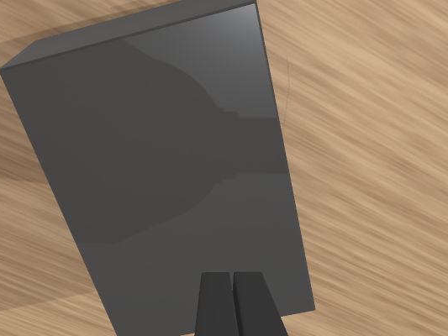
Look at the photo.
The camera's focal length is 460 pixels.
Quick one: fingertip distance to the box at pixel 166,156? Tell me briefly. The box at pixel 166,156 is located 7.3 cm from the end effector's fingertips.
